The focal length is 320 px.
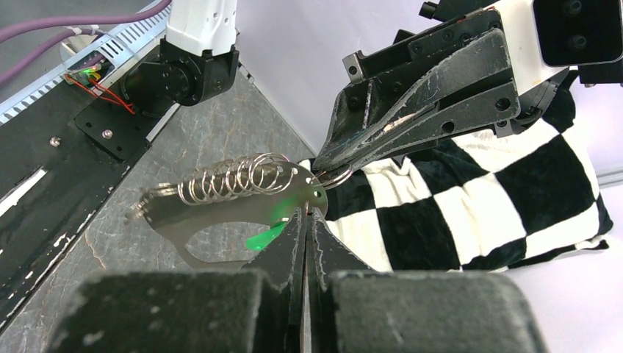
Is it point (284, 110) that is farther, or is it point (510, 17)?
point (284, 110)

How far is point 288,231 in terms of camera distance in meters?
0.110

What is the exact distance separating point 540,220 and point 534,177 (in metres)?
0.088

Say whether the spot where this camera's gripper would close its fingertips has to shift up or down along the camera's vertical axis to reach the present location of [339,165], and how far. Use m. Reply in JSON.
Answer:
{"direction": "up", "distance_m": 0.023}

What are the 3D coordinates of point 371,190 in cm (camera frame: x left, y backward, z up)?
(-13.1, -67.9, -2.7)

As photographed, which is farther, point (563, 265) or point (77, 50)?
point (563, 265)

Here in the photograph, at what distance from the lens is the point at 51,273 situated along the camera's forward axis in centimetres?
30.4

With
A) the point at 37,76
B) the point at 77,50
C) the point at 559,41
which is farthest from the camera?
the point at 77,50

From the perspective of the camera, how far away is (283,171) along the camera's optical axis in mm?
162

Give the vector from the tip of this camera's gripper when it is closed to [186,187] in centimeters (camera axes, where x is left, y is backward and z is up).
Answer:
(6.9, -3.1, 1.1)

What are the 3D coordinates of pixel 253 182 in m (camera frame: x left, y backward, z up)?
(0.029, -0.167, -0.003)

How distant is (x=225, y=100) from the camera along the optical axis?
1.903ft

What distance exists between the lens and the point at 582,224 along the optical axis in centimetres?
63.5

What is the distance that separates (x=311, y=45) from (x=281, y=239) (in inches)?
25.10

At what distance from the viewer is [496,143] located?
0.646m

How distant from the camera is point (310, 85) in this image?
733mm

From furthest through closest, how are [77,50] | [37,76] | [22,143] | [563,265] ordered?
[563,265], [77,50], [37,76], [22,143]

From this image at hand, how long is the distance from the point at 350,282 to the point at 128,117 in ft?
1.475

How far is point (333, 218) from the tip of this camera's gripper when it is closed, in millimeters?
542

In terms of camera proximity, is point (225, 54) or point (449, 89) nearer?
point (449, 89)

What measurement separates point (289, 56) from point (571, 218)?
2.169 ft

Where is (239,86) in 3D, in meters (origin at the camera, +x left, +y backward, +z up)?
(0.139, -0.622, 0.179)

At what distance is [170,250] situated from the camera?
408 mm

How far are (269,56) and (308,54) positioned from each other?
89 millimetres

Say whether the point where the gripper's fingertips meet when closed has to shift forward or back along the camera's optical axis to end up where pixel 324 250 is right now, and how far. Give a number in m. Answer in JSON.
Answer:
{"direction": "back", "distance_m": 0.058}

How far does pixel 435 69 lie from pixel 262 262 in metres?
0.145

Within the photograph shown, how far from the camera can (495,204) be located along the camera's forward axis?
2.026ft
